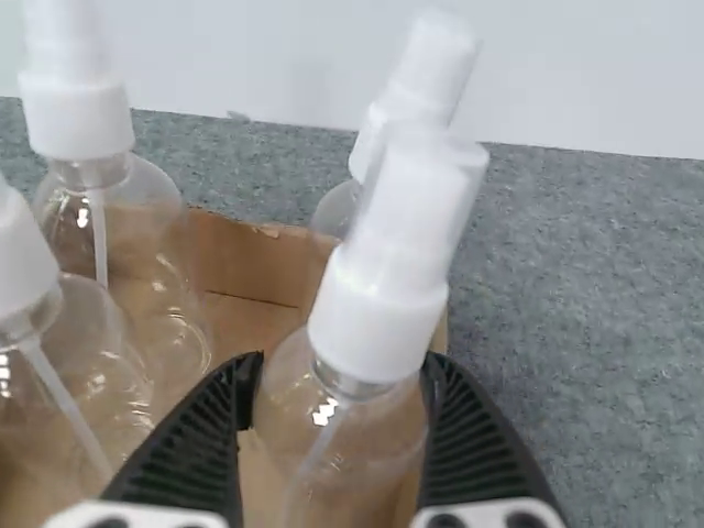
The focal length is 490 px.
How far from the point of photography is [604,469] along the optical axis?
0.247 metres

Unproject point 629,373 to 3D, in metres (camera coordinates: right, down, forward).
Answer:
(0.150, 0.061, 0.280)

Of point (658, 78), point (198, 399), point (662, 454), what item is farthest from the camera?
point (658, 78)

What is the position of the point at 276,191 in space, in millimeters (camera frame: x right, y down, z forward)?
(-67, -57, 389)

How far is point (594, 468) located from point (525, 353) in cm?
6.6

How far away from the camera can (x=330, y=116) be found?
430 mm

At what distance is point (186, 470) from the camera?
0.084 meters

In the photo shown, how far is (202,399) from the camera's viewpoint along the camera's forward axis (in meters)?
0.102

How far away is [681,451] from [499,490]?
0.748 feet

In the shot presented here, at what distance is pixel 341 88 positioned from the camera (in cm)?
41.2

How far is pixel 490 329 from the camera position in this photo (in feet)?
0.947

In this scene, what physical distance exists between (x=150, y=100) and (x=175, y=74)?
33mm

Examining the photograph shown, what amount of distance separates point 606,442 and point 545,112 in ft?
0.798

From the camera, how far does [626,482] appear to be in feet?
0.795

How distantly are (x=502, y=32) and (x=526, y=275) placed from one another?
168 mm

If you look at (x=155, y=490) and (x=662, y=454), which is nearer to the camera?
(x=155, y=490)

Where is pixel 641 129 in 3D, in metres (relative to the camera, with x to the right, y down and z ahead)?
(0.216, -0.105, 0.383)

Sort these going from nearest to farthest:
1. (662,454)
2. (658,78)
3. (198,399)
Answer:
(198,399)
(662,454)
(658,78)

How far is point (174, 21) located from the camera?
14.90 inches

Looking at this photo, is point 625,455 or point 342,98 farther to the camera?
point 342,98

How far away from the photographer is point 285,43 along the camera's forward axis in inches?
15.22

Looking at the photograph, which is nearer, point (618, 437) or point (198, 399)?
point (198, 399)
